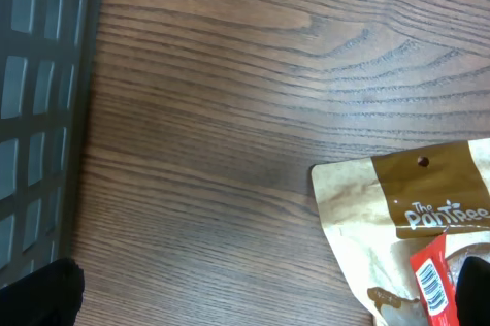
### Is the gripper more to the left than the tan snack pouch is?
Yes

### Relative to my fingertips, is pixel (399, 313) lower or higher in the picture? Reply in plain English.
In the picture, pixel (399, 313) appears lower than the fingertips.

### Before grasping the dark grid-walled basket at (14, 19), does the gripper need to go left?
Yes

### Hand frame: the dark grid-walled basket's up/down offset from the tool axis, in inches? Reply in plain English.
The gripper's vertical error to the dark grid-walled basket, expressed in its own frame, is 2.5 inches up.

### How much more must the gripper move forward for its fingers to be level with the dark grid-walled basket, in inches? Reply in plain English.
Depth-wise, along the approach, the dark grid-walled basket lies in front of the fingers by 3.0 inches.

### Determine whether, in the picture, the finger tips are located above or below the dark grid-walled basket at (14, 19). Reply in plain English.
The finger tips appear below the dark grid-walled basket at (14, 19) in the picture.

